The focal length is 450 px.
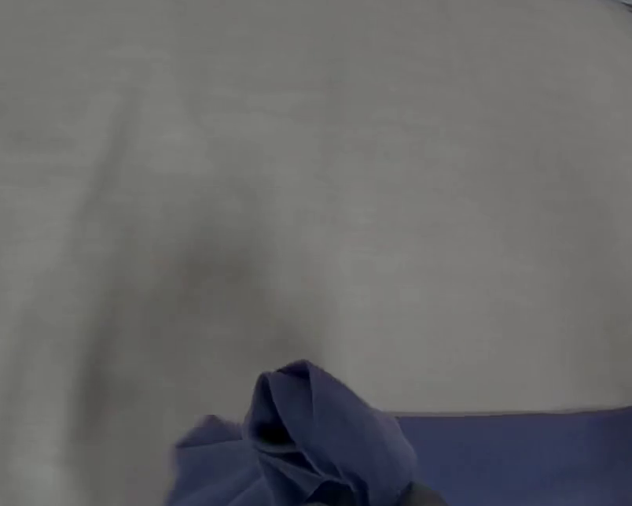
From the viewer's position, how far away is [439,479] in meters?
0.203

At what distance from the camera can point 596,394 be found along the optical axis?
0.266 metres

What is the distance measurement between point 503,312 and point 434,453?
11.4 centimetres

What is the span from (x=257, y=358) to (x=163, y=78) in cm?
21.6

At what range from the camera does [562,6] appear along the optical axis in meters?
0.625

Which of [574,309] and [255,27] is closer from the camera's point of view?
[574,309]

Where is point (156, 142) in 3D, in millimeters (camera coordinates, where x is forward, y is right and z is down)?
(277, -104, -72)

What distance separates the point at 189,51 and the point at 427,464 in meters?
0.333

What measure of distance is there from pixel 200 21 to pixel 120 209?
19.8 cm

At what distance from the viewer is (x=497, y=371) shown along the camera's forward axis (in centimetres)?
25.7

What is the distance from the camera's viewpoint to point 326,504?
9.1 centimetres

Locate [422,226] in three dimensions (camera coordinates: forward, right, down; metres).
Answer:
(0.296, 0.072, -0.019)

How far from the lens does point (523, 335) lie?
10.82 inches

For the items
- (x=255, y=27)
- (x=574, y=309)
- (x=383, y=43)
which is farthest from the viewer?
(x=383, y=43)

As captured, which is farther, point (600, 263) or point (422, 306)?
point (600, 263)

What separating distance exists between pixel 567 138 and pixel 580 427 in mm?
296

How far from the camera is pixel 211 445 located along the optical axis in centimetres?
19.6

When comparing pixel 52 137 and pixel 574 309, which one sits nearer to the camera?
pixel 52 137

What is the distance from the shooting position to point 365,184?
0.986 ft

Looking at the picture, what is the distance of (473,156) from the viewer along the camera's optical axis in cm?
34.4

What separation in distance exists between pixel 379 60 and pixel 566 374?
12.00 inches

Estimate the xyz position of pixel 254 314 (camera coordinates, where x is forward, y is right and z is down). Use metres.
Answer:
(0.238, -0.034, 0.033)

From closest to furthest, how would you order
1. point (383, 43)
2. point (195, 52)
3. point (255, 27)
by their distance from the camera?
1. point (195, 52)
2. point (255, 27)
3. point (383, 43)
